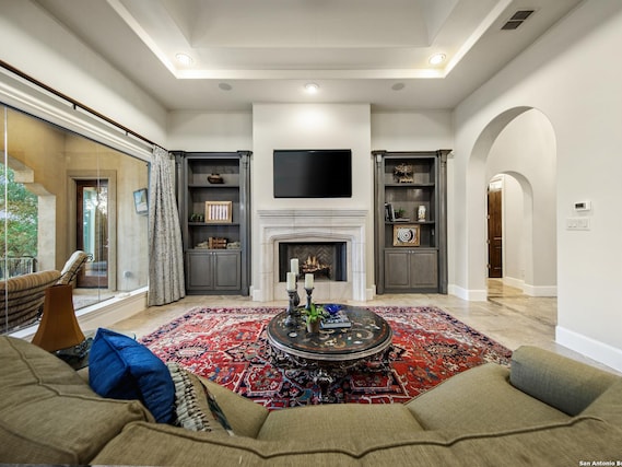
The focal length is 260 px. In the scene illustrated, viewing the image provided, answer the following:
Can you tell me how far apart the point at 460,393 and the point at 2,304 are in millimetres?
3181

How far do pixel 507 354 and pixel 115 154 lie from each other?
4.79 meters

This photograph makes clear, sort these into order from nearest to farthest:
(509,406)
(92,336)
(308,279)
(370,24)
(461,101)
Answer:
(509,406) < (92,336) < (308,279) < (370,24) < (461,101)

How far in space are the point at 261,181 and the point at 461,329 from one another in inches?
129

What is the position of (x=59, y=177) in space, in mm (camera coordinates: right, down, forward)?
(-2440, -542, 2684)

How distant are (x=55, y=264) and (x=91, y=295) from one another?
0.70m

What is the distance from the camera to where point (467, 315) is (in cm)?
314

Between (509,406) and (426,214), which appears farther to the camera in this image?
(426,214)

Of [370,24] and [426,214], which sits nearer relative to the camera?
[370,24]

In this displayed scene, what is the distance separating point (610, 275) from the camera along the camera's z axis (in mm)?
1940

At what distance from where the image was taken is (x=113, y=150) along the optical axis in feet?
11.1

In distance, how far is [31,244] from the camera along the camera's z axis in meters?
2.39

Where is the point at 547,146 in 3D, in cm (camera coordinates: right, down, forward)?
(400, -147, 421)

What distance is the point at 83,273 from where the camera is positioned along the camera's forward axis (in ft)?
9.97

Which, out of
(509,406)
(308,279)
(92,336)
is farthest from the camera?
(308,279)

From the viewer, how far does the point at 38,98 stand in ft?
7.73

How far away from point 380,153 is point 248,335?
3349mm

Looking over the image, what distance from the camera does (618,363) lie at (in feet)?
6.18

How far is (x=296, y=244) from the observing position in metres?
4.36

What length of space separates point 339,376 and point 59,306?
5.31ft

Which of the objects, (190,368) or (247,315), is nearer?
(190,368)

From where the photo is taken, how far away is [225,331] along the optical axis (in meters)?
2.79

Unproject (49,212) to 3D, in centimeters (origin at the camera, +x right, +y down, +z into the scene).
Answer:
(-241, -19, 255)
